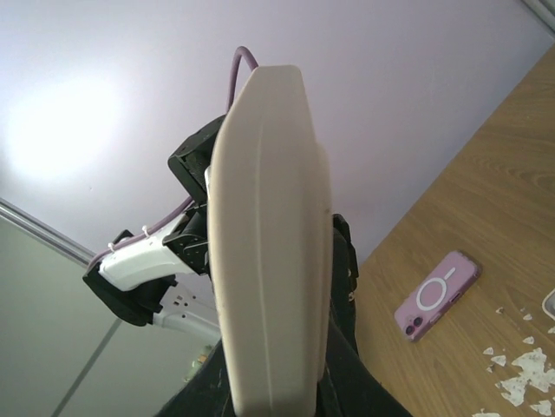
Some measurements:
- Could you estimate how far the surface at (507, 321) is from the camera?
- That's 15.5 inches.
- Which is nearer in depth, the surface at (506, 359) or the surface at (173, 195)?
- It looks like the surface at (506, 359) is nearer.
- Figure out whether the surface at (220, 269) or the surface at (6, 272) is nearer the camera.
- The surface at (220, 269), by the look of it.
